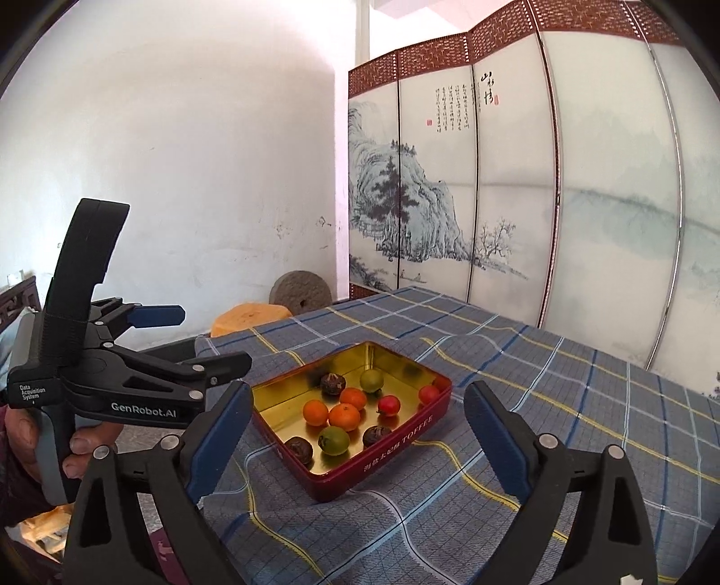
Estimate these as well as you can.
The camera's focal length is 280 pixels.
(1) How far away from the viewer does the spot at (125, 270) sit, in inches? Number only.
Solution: 47.0
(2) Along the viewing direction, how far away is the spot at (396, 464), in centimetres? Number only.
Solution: 28.0
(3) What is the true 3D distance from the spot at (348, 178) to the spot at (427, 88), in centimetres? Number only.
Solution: 86.5
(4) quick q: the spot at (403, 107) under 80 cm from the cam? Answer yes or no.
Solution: No
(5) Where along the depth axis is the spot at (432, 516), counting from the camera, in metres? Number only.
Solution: 0.207
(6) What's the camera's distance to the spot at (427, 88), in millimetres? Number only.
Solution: 1143
